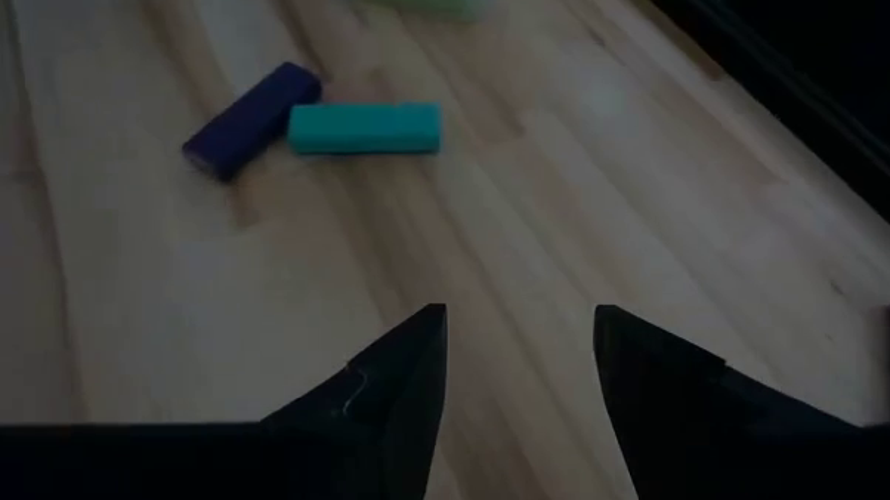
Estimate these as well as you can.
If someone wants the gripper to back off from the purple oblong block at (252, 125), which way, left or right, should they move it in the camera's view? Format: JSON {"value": "right"}
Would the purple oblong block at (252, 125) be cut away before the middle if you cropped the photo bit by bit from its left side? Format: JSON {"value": "yes"}
